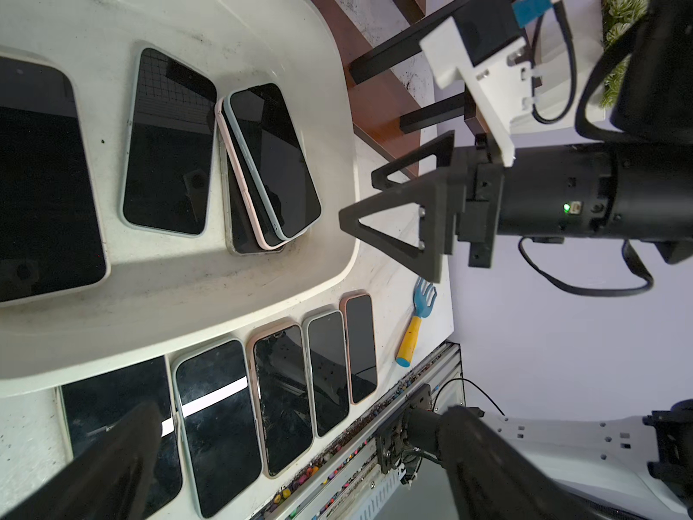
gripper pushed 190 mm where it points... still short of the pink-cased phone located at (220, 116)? Yes.
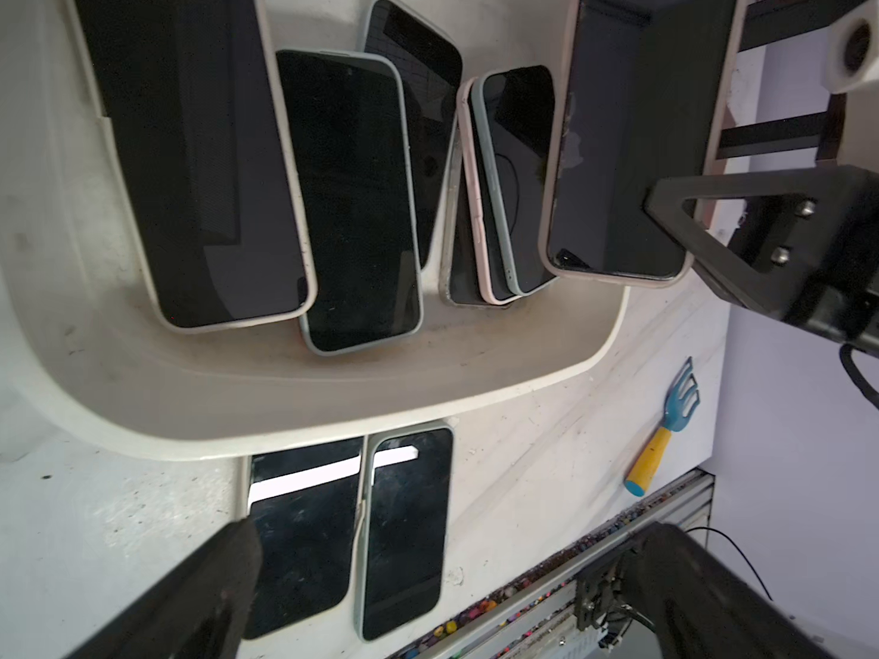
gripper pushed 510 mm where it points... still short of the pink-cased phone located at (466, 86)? No.
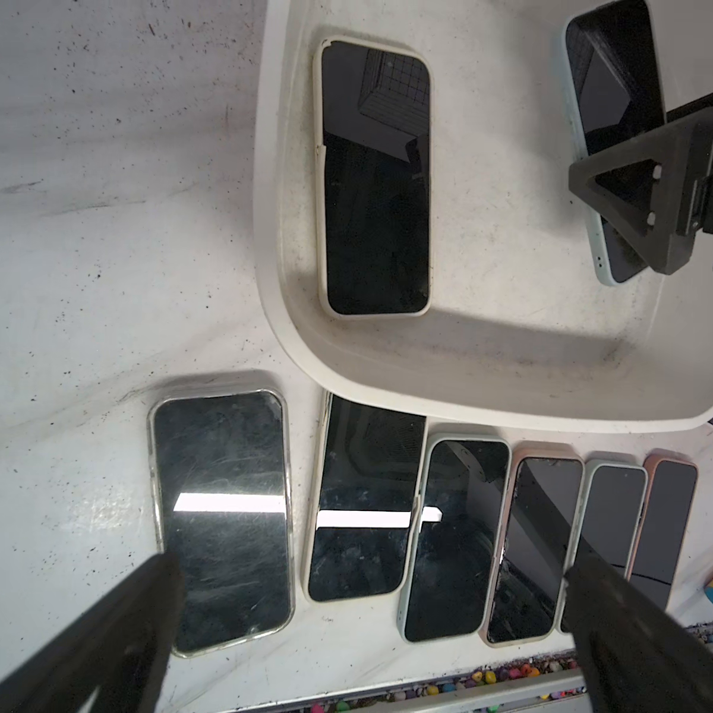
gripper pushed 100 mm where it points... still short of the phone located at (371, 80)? Yes.
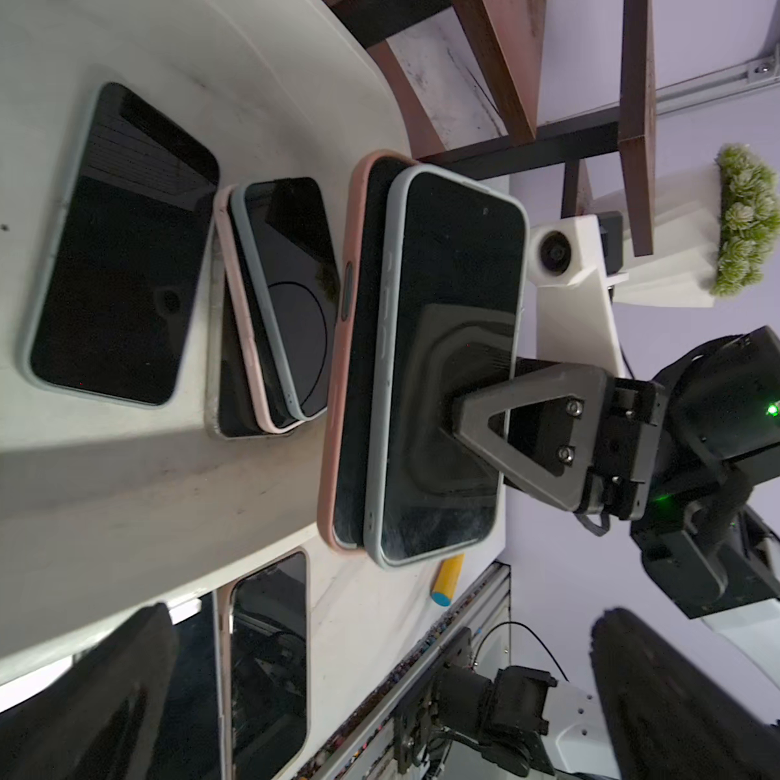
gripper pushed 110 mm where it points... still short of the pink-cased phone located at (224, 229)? Yes.
